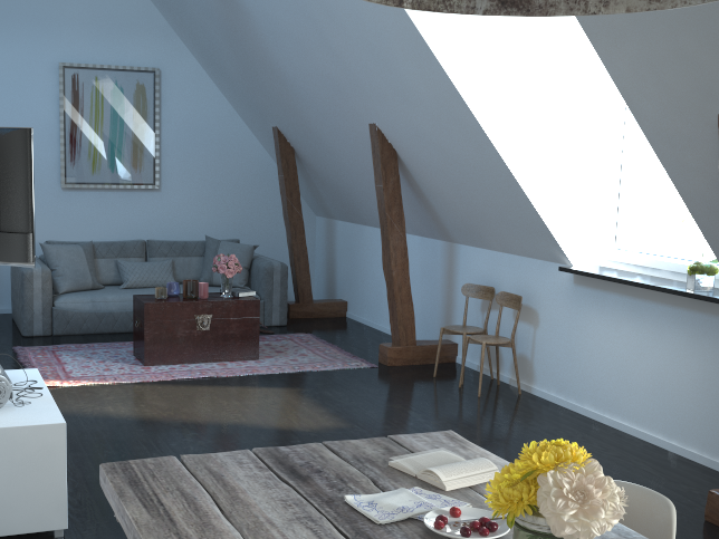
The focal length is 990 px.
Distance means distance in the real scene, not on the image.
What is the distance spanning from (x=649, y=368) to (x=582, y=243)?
3.41 feet

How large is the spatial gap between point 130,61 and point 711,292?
6.33 m

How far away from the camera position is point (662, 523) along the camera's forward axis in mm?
2547

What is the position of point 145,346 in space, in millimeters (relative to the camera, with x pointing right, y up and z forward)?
(-1619, -583, 7416)

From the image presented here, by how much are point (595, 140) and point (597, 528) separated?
16.8ft

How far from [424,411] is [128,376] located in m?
2.19

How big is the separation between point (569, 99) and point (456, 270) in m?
2.00

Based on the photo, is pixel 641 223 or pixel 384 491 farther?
pixel 641 223

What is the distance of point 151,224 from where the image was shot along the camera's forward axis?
1000cm

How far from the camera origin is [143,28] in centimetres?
974

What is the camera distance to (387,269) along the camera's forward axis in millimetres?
7743

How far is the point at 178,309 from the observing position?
7.49 m

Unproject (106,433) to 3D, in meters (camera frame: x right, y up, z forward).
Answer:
(-1.47, -0.95, 5.66)

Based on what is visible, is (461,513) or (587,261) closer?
(461,513)

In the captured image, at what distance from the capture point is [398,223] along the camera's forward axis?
765 centimetres

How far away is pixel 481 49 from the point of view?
6115 millimetres

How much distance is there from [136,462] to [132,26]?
7.70 metres

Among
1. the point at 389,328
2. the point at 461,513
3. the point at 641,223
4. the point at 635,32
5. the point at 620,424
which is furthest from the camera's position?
the point at 641,223

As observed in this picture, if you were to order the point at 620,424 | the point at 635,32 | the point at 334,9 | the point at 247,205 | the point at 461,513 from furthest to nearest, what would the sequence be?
the point at 247,205 → the point at 334,9 → the point at 620,424 → the point at 635,32 → the point at 461,513

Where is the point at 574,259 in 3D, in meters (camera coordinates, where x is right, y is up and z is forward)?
(1.41, 0.06, 6.59)

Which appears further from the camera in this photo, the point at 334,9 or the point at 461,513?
the point at 334,9

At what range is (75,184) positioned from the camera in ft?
31.5

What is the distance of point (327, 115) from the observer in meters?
8.18
